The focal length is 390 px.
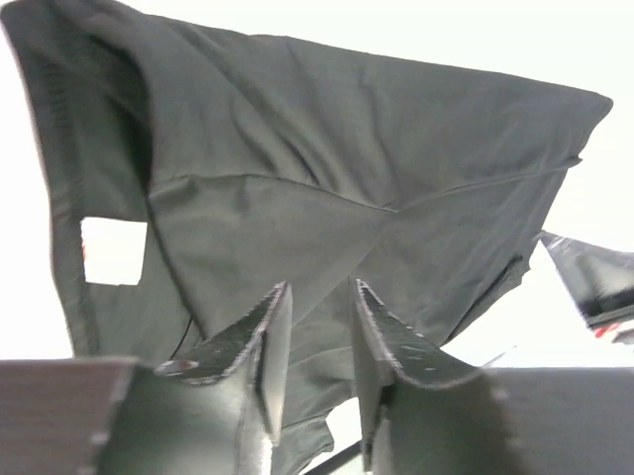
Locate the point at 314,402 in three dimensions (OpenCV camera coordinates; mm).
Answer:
(-8, 159, 378)

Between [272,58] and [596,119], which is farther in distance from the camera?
[596,119]

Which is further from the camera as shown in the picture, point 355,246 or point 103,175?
point 355,246

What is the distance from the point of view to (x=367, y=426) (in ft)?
0.304

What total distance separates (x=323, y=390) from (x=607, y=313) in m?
0.253

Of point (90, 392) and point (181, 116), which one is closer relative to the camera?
point (90, 392)

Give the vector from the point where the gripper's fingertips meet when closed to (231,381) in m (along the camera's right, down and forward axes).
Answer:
(-0.012, 0.002, -0.093)

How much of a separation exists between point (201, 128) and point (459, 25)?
20.3 centimetres

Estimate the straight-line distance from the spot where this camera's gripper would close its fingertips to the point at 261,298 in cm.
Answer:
12.7

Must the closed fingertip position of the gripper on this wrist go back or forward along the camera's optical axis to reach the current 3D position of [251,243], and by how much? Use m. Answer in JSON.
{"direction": "forward", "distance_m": 0.092}

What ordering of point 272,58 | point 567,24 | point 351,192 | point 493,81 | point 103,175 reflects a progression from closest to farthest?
point 103,175 → point 272,58 → point 351,192 → point 493,81 → point 567,24

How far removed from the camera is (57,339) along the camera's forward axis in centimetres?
19.1

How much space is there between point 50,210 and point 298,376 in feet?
0.789

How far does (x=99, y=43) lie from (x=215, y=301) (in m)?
0.150

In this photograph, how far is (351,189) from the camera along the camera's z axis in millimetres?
277

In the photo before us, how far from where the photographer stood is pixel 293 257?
27.1cm

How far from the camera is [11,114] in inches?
5.63

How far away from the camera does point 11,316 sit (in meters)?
0.173

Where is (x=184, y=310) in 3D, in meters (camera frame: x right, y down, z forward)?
(-0.083, 0.043, 0.232)

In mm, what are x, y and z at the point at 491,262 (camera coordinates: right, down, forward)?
(224, 31, 513)

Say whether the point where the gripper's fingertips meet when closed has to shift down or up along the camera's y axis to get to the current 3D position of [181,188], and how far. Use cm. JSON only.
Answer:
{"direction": "up", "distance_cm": 4.4}

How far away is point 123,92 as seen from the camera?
0.161m

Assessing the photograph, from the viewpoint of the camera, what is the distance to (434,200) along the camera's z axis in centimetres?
35.4

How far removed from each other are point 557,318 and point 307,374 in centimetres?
64.5

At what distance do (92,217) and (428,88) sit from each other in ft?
0.767

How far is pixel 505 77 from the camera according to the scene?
1.116 feet

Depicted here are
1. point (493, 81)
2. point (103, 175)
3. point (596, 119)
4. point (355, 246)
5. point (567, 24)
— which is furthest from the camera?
point (596, 119)
